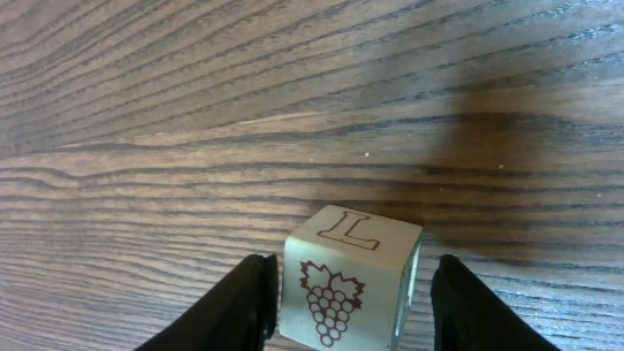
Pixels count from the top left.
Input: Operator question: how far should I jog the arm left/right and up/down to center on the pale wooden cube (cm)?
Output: 0.4 centimetres right, then 0.7 centimetres up
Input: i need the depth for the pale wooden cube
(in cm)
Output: 9.4 centimetres
